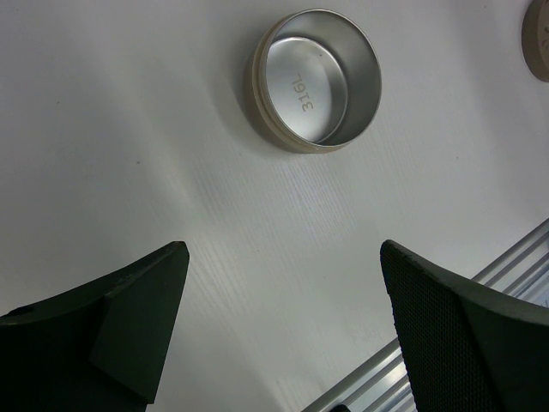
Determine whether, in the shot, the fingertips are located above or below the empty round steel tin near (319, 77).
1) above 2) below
2
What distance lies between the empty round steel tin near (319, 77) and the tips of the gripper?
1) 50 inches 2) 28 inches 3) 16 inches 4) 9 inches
4
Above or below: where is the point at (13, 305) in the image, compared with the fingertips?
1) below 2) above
1
